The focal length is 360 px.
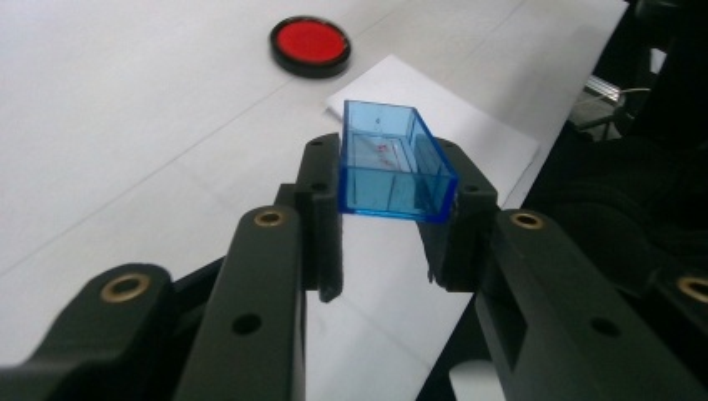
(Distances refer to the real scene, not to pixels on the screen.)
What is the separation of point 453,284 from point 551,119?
28.9 centimetres

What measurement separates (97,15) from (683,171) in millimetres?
519

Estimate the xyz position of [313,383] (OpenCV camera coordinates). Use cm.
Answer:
(-2.0, 9.0, 17.7)

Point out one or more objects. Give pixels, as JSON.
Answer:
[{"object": "blue cap", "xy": [391, 162]}]

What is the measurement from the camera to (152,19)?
0.994ft

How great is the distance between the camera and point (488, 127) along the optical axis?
0.30 meters

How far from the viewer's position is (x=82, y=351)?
0.158 feet

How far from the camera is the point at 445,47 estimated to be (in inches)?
13.88

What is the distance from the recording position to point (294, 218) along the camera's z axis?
80 mm

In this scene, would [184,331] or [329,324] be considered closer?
[184,331]

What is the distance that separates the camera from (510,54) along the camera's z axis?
366mm

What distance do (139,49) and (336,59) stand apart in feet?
0.51

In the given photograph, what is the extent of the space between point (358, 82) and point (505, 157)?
0.435 ft

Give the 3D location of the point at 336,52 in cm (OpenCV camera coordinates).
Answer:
(-1.5, -12.3, 29.9)

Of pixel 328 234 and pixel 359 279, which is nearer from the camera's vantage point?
pixel 328 234

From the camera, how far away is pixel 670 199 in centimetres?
30.2

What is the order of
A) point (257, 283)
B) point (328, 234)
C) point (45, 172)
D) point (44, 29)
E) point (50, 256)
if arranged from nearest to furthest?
point (257, 283) → point (328, 234) → point (50, 256) → point (45, 172) → point (44, 29)

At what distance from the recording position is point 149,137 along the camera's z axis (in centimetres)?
23.8
